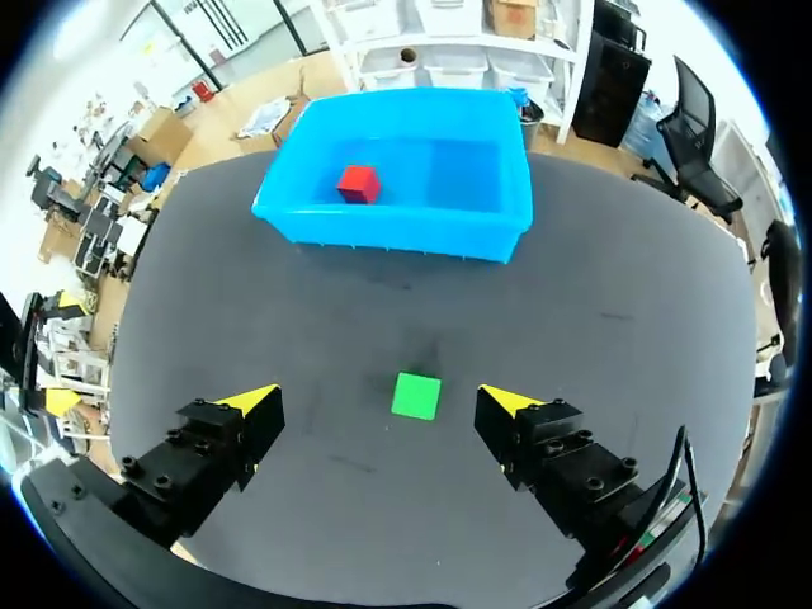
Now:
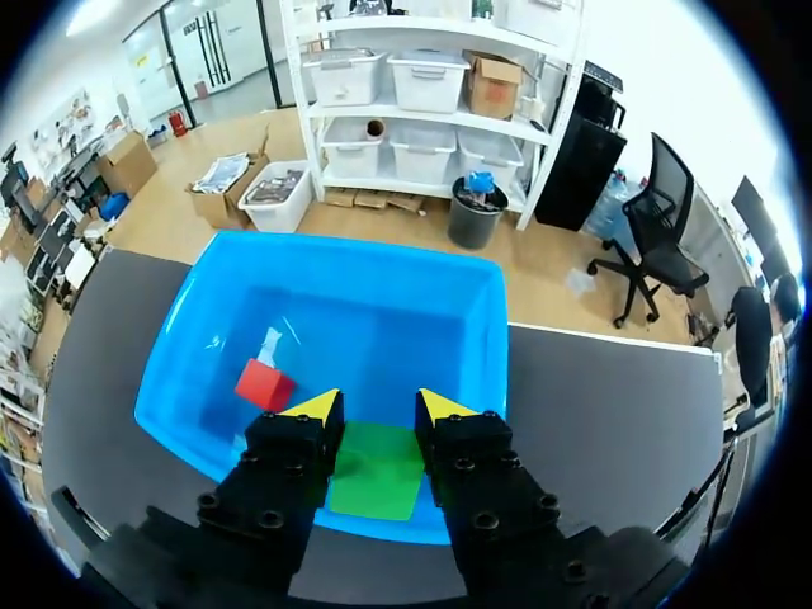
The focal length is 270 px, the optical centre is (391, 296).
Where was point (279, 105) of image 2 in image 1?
[305, 53]
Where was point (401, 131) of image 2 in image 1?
[433, 57]
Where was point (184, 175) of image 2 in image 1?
[223, 131]
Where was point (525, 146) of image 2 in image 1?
[556, 65]
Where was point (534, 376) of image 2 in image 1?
[555, 181]
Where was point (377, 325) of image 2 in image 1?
[434, 149]
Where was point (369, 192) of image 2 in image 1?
hidden
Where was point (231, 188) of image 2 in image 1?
[278, 127]
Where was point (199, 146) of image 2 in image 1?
[231, 104]
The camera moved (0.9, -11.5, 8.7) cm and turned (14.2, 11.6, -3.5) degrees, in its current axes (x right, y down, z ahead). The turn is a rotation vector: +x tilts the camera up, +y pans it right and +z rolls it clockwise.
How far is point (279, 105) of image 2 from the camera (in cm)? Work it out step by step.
Match in image 1: (305, 53)
Lens distortion: too large to triangulate
Depth by eye ≈ 229.4 cm
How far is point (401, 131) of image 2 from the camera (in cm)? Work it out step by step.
Match in image 1: (433, 57)
Lens distortion: too large to triangulate
Depth by eye ≈ 112.2 cm
